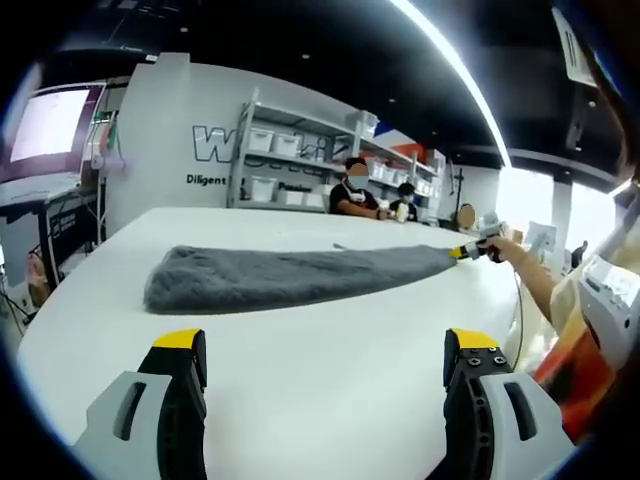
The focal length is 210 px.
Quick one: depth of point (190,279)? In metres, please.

About 0.198m

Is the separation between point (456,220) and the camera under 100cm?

No

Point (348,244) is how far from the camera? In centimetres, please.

About 60.3cm

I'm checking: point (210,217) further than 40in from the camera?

No

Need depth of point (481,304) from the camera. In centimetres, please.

About 28.3cm

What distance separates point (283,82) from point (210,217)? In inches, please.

About 112.1in

